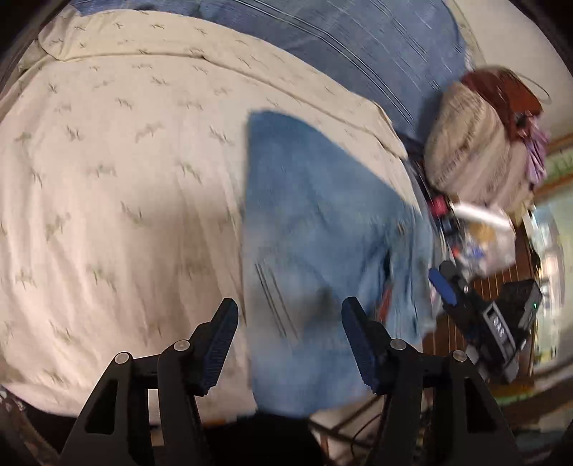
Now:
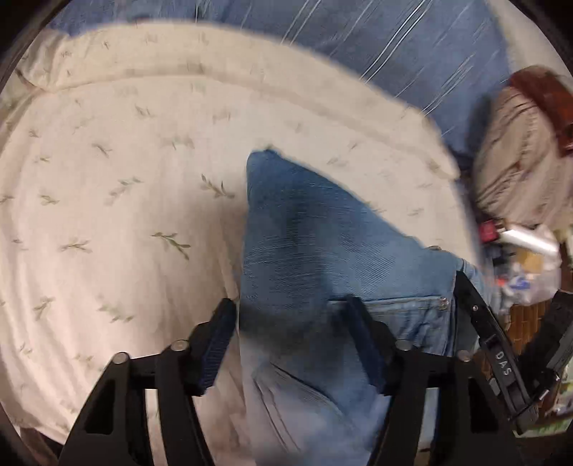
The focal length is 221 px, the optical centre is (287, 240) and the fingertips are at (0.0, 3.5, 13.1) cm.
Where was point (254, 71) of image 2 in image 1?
[243, 61]
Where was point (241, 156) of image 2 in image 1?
[238, 120]
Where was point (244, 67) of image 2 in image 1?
[235, 57]
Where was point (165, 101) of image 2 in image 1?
[177, 75]
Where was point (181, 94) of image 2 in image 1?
[188, 71]
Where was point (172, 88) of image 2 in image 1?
[181, 66]
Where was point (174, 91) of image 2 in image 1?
[183, 68]
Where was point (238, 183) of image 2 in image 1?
[237, 137]
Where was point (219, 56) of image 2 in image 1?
[216, 45]
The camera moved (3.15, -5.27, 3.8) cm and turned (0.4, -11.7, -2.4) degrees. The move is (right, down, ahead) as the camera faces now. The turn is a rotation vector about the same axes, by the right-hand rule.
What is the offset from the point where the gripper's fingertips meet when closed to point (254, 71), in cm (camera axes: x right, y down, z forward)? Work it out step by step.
Same point in image 1: (243, 61)
Lens distortion: too large to triangulate
Depth by eye: about 17.6 cm
Right of the camera: about -3.4 cm
Down from the camera: about -17.2 cm
From the fingertips = (right, down, depth) - fingertips = (-3.4, -17.2, 17.6) - (0.0, 3.5, 13.1) = (-3.4, -20.7, 4.5) cm
Would closing now pinch that exact spot? no
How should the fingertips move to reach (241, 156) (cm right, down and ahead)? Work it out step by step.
Same point in image 1: (238, 120)
Lens distortion: too large to triangulate
Depth by eye: about 15.8 cm
Right of the camera: about -3.5 cm
Down from the camera: about -6.4 cm
From the fingertips = (right, down, depth) - fingertips = (-3.5, -6.4, 15.8) - (0.0, 3.5, 13.1) = (-3.5, -9.9, 2.7) cm
Would closing now pinch that exact spot? no
